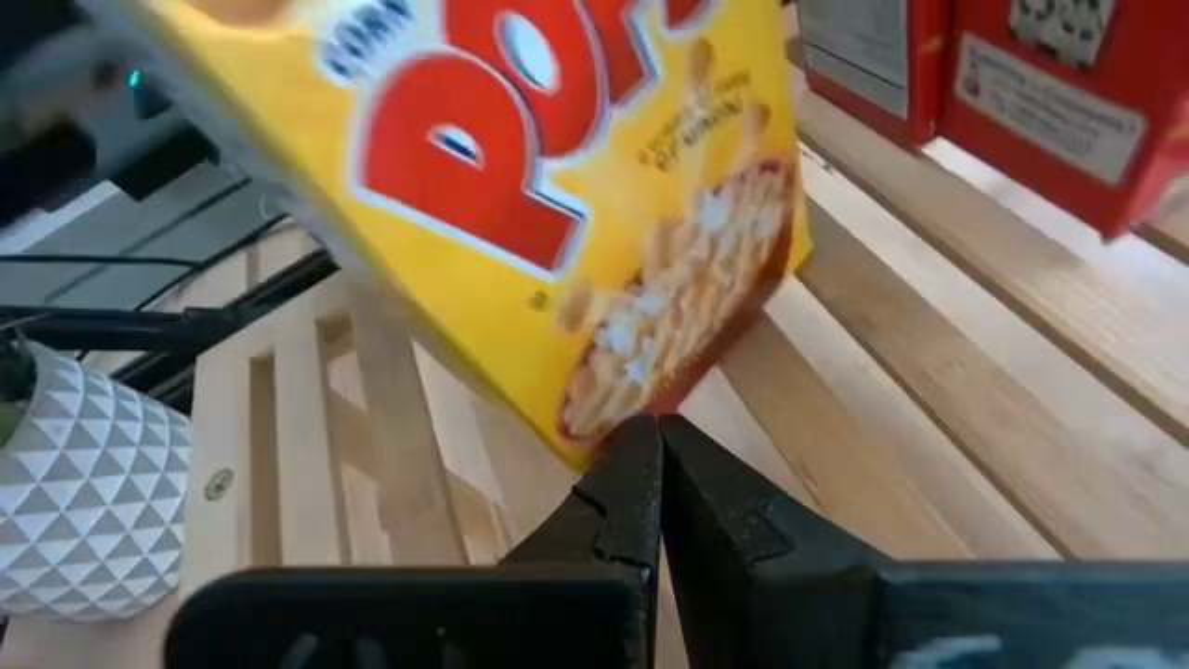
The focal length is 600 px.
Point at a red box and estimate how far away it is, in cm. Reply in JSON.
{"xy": [1067, 99], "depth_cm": 10.0}
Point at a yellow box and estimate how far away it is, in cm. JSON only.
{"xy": [534, 147], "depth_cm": 8.0}
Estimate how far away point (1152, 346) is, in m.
0.102
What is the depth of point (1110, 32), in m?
0.088
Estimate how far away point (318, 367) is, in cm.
17.2
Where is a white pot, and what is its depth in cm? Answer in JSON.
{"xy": [97, 452], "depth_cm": 31.4}
